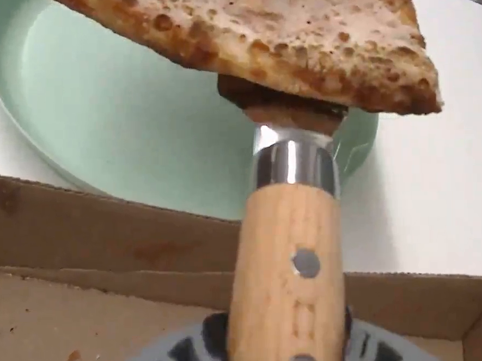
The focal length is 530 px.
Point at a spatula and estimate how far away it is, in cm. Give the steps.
Pixel: (287, 320)
Edges: (227, 333), (344, 330)
Apparent span = √((344 − 227)² + (333 − 330)²) = 117 px
True span ≈ 2.1 cm
Distance from the camera = focal length × true span ÷ apparent span = 530 × 2.1 ÷ 117 = 9.5 cm
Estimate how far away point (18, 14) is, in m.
0.23
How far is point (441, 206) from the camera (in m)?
0.28
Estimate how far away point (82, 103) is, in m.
0.22
